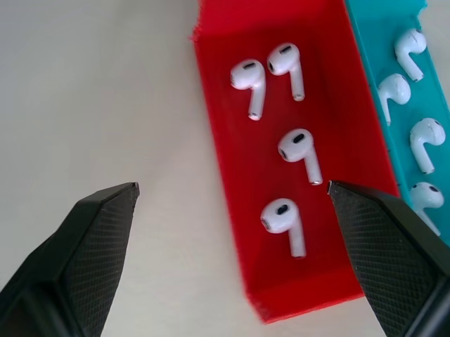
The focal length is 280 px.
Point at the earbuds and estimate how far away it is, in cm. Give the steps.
Position in the image: (299, 147)
Edges: (286, 161), (316, 154)
Size in the image = √((316 − 286)² + (161 − 154)²) = 31 px
True size ≈ 2.0 cm
Distance = focal length × true size / size in the image = 280 × 2.0 / 31 = 18.1 cm
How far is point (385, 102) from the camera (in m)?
0.192
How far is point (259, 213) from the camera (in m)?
0.168
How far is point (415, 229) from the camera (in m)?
0.064
